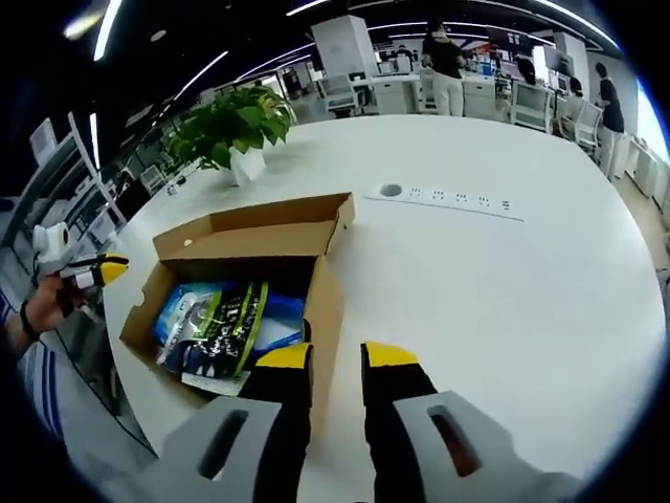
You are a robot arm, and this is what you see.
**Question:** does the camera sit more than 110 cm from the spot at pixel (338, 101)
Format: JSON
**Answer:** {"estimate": true}

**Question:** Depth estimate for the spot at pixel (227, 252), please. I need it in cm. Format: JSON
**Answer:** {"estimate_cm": 25.5}

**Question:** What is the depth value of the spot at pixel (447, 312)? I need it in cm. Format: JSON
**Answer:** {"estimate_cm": 21.1}

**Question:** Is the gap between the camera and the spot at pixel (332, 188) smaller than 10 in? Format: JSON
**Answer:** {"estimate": false}

